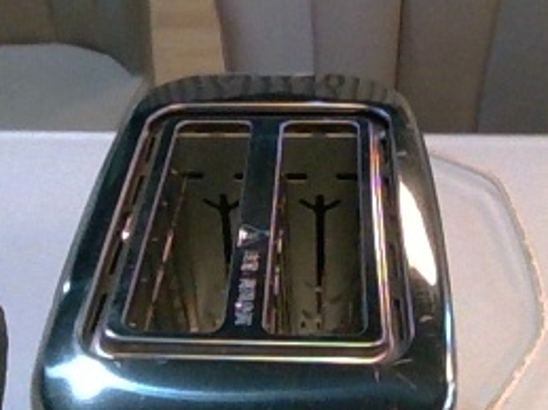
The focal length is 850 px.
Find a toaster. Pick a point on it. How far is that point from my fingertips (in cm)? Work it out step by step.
Where the fingertips would meet: at (348, 331), depth ≈ 10.0 cm
Toaster: at (246, 375), depth ≈ 29.0 cm
Forward = object depth - fingertip depth = 29.0 - 10.0 = 19.0 cm
Right of the fingertips ≈ -2.0 cm
Down from the fingertips ≈ 5.8 cm
Distance = √(forward² + right² + down²) = √(19.0² + (-2.0)² + 5.8²) = 20.0 cm
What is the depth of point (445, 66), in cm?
115.3
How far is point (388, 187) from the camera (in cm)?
38.6
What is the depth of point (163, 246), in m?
0.37
